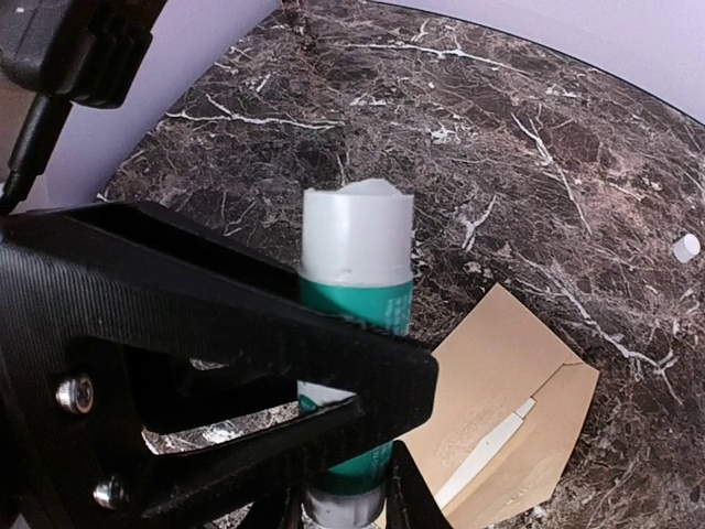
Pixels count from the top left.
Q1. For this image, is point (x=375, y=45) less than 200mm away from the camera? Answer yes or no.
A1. No.

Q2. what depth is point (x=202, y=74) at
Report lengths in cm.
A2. Approximately 52.8cm.

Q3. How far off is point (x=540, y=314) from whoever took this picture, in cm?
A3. Approximately 30.1cm.

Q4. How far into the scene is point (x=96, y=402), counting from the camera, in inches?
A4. Approximately 1.9in.

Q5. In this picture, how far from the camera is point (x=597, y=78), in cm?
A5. Approximately 39.2cm.

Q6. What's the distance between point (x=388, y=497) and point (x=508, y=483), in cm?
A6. Approximately 23.9cm.

